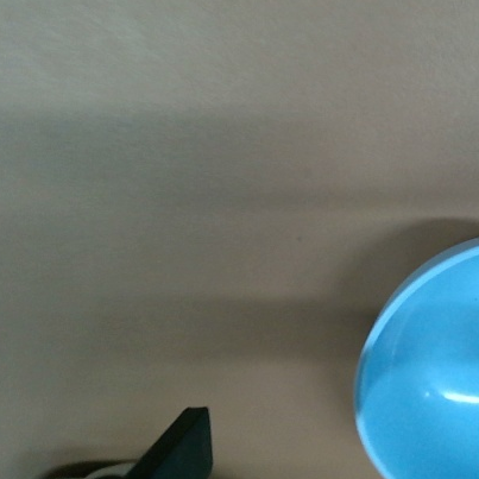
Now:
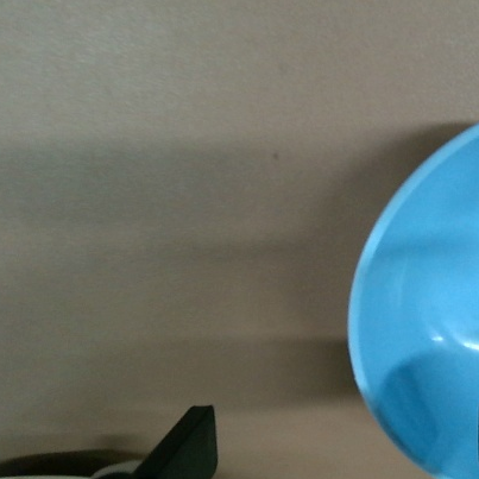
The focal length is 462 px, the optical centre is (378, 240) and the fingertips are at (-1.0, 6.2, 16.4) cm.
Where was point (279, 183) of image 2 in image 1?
[302, 259]
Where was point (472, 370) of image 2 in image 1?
[450, 417]
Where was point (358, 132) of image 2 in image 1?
[371, 222]
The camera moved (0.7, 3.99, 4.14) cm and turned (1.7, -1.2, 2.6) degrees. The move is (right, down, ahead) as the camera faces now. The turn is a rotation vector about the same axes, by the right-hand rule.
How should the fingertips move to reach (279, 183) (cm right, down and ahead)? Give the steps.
Match in image 1: (302, 259)
Lens distortion: small
Without the rotation = (302, 259) rotated by (-1.7, 1.2, -2.6) degrees = (313, 276)
Parallax in y = 276 - 183 = 93 px
Pixels from centre = 276 - 240 = 36 px
Depth = (focal length · move down - pixels from centre · move ahead) / parallax = (462 · 3.99 - 36 · 4.14) / 93 = (1843.38 - 149.04) / 93 = 1694.34 / 93 = 18.2 cm
Right of the camera = (x - centre x) · depth / focal length = (279 - 378) · 18.2 / 462 = -3.9 cm
Down from the camera = (y - centre y) · depth / focal length = (183 - 240) · 18.2 / 462 = -2.2 cm
Offset = (right, down, depth) - fingertips = (-3.9, -2.2, 18.2) - (-1.0, 6.2, 16.4) = (-2.9, -8.4, 1.8) cm
Between the fingers? no
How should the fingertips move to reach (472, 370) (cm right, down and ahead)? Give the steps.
Match in image 1: (450, 417)
Lens distortion: small
Without the rotation = (450, 417) rotated by (-1.7, 1.2, -2.6) degrees = (469, 430)
Parallax in y = 430 - 370 = 60 px
Pixels from centre = 430 - 240 = 190 px
Depth = (focal length · move down - pixels from centre · move ahead) / parallax = (462 · 3.99 - 190 · 4.14) / 60 = (1843.38 - 786.6) / 60 = 1056.78 / 60 = 17.6 cm
Right of the camera = (x - centre x) · depth / focal length = (472 - 378) · 17.6 / 462 = 3.6 cm
Down from the camera = (y - centre y) · depth / focal length = (370 - 240) · 17.6 / 462 = 5.0 cm
Offset = (right, down, depth) - fingertips = (3.6, 5.0, 17.6) - (-1.0, 6.2, 16.4) = (4.6, -1.2, 1.2) cm
Between the fingers? maybe
